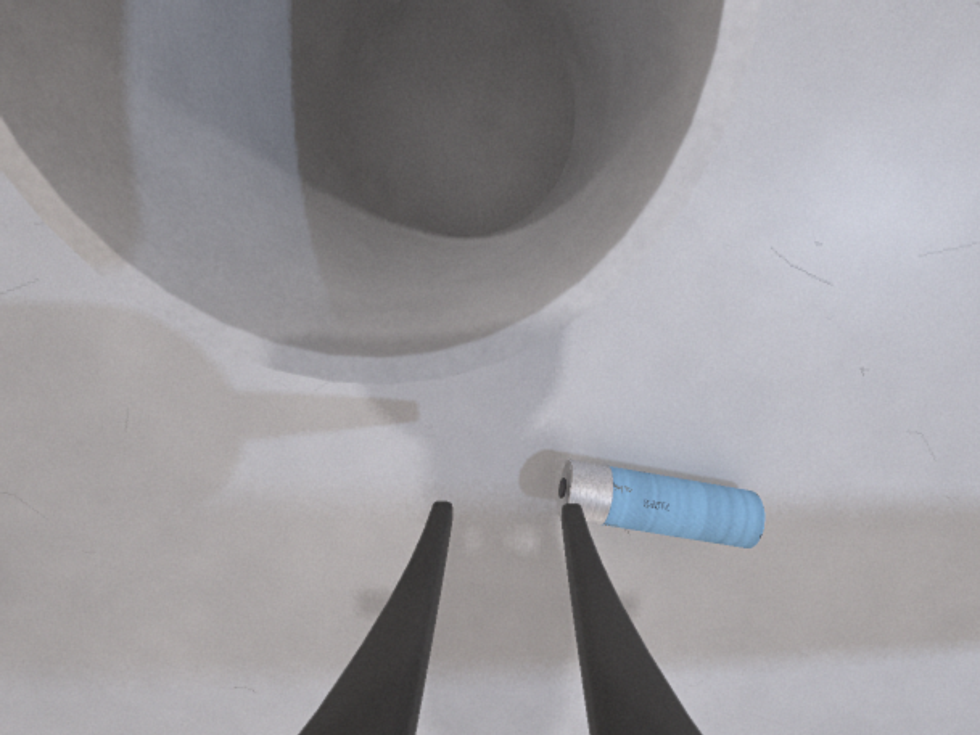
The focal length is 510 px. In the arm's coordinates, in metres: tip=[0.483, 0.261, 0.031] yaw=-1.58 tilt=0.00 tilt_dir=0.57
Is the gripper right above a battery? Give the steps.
Battery: at (663, 504)
Where the gripper would land: (509, 408)
Error right in the picture ≈ 0.053 m
Error up in the picture ≈ -0.027 m
Picture right, in the arm's axes = (cos(yaw), sin(yaw)) = (cos(-1.58), sin(-1.58)) = (-0.009, -1.000)
Picture up, in the arm's axes = (-sin(yaw), cos(yaw)) = (1.000, -0.009)
Move = error right * picture right + error up * picture up = 0.053 * (-0.009, -1.000) + (-0.027) * (1.000, -0.009) = (-0.027, -0.053) m
Target = tip + move = (0.483, 0.261) + (-0.027, -0.053) = (0.456, 0.208) m
Length of the move = sqrt((-0.027)^2 + (-0.053)^2) = 0.059 m
Lined up (within 0.02 m)? 0.059 >= 0.02, so no
